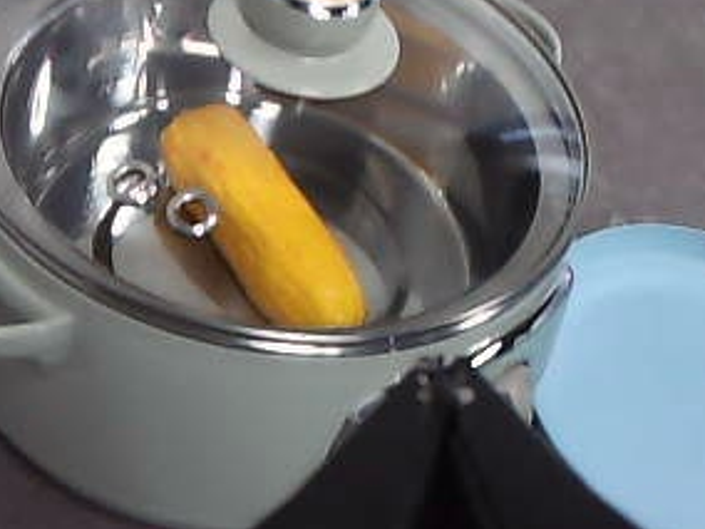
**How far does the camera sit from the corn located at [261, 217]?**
About 45.0 cm.

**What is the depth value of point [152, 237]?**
I'd say 49.2 cm.

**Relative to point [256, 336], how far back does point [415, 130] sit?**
Roughly 17.6 cm farther from the camera.

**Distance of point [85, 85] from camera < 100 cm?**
yes

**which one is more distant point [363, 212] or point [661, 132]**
That would be point [661, 132].

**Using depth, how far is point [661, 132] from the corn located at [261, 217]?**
I get 33.0 cm.

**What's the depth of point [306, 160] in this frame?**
It's about 51.8 cm away.

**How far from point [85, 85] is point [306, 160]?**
10.3 cm

